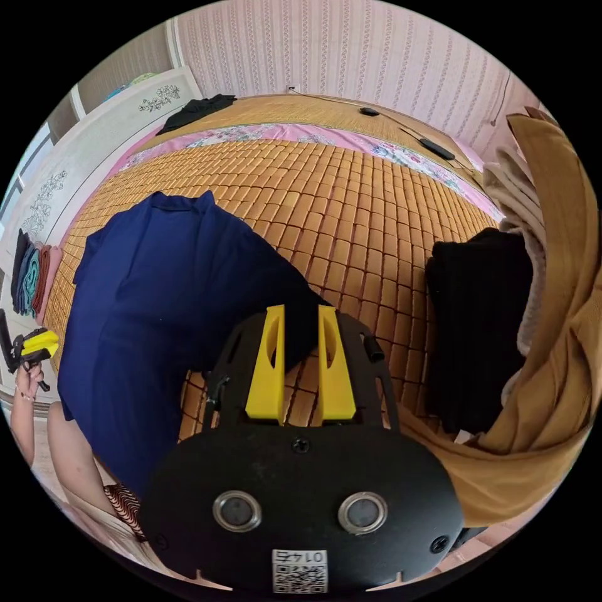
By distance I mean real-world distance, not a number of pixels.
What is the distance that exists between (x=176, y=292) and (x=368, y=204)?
0.987 ft

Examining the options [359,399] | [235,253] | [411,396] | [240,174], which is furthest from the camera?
[240,174]

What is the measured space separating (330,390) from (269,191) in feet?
0.943

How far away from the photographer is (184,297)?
0.622 ft

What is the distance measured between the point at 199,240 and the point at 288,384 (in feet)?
0.716

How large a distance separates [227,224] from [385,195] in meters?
0.258

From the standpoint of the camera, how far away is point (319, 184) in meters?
0.250

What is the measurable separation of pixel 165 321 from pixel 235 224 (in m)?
0.155

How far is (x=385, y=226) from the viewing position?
8.76 inches

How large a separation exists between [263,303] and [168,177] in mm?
440

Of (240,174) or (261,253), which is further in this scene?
(240,174)

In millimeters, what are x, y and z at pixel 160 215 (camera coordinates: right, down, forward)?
(-258, -168, 236)

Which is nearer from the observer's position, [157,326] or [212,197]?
[157,326]

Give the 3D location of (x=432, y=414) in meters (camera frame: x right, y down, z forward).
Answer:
(0.150, 0.123, 0.146)

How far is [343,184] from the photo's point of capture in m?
0.250

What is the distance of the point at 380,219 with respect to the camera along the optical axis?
22.6cm

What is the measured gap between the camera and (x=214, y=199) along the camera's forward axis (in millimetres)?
246

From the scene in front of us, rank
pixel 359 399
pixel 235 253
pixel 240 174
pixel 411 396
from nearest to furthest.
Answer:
pixel 359 399 → pixel 411 396 → pixel 235 253 → pixel 240 174

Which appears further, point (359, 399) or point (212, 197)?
point (212, 197)

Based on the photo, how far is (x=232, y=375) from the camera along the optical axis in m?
0.070

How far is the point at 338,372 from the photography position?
0.072 metres

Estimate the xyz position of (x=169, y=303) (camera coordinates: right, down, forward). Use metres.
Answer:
(-0.167, -0.004, 0.187)

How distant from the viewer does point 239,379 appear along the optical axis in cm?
6.9
